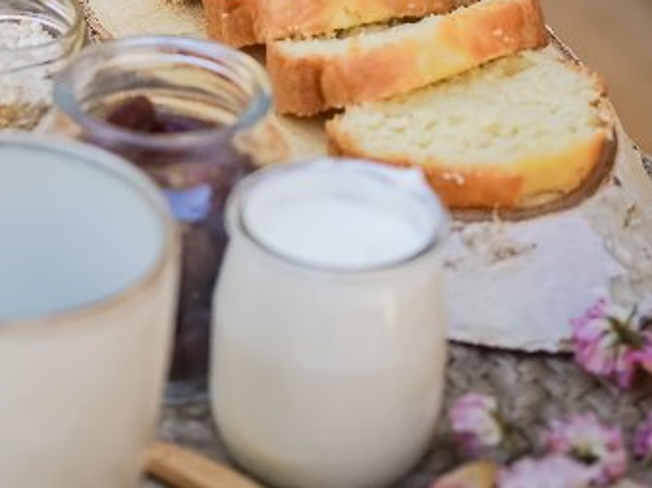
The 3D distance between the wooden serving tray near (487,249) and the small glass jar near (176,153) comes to 12 cm.
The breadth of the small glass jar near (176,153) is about 6 cm.
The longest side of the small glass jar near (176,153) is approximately 11 cm.
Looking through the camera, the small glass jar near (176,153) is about 85 cm away.
